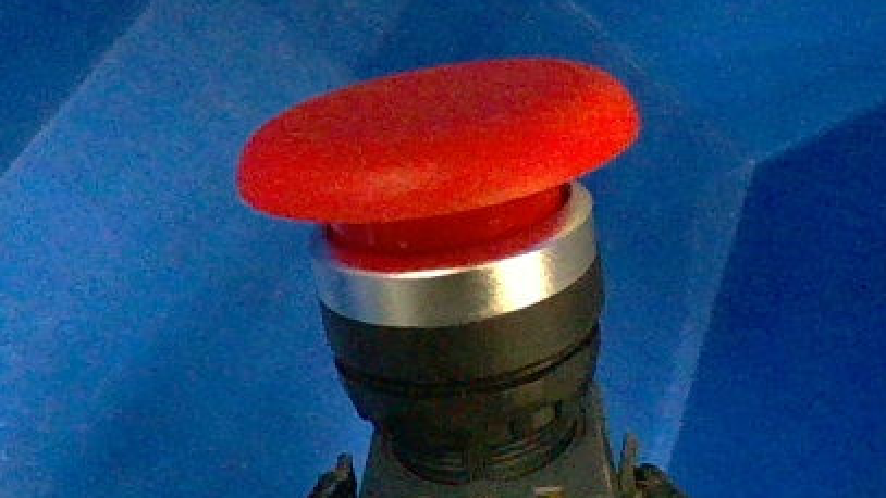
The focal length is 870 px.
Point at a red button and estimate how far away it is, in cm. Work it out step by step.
Pixel: (453, 240)
Opposite edges: (237, 186), (636, 129)
Span in pixels = sqrt((636 - 237)^2 + (186 - 129)^2) = 403 px
Actual span: about 3.8 cm
Depth = focal length * actual span / span in pixels = 870 * 3.8 / 403 = 8.2 cm
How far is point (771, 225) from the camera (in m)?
0.463
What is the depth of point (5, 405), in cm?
29.3
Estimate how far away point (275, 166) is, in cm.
8.1
